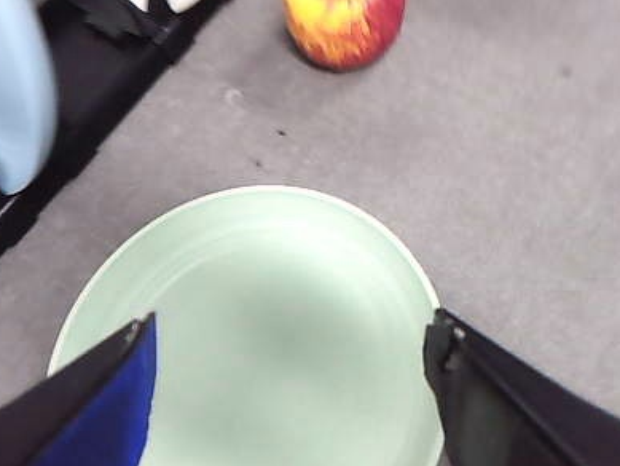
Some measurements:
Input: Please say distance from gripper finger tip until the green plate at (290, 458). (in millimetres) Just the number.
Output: 227
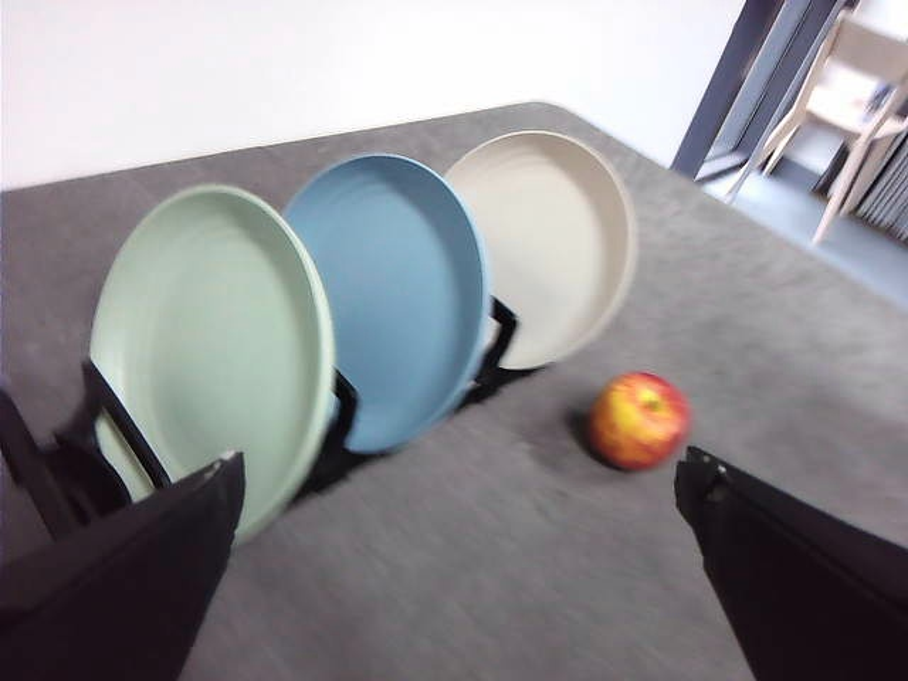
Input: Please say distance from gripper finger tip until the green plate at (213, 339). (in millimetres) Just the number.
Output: 307
